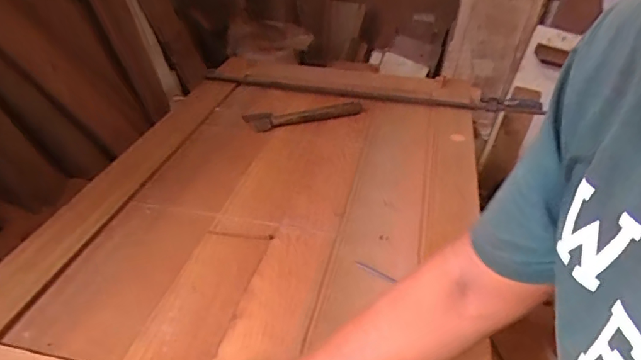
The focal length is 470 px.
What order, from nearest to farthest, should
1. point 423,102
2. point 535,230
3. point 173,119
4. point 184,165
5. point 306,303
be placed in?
point 535,230
point 306,303
point 184,165
point 173,119
point 423,102

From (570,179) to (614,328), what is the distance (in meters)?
0.09

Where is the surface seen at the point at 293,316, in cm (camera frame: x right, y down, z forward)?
(-4.3, 22.0, 74.8)

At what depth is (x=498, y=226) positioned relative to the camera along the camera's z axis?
15.94 inches

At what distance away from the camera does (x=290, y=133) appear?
121.1cm

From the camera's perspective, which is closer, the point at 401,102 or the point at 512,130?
the point at 401,102

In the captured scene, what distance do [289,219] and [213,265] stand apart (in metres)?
0.20

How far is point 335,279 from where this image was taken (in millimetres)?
811

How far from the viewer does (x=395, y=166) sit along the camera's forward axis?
1143mm

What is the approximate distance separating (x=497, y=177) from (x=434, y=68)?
2.161ft

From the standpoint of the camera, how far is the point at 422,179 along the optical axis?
1.08 metres

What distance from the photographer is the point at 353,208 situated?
3.207ft

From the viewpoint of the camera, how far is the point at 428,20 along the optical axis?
235.4 cm

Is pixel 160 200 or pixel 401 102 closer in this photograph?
pixel 160 200

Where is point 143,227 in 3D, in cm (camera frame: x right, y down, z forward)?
(-35.0, 9.4, 92.5)

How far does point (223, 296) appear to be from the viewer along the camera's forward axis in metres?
0.78

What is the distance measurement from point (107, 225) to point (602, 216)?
0.85m

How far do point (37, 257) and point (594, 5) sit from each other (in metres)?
2.44

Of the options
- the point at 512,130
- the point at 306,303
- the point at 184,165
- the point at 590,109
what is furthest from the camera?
the point at 512,130

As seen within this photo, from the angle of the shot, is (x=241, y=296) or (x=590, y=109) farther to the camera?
(x=241, y=296)

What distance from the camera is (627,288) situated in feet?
0.86

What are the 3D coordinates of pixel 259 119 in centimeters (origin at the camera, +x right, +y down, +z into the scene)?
(-16.2, -15.8, 122.9)

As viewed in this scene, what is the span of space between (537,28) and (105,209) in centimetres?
206.0
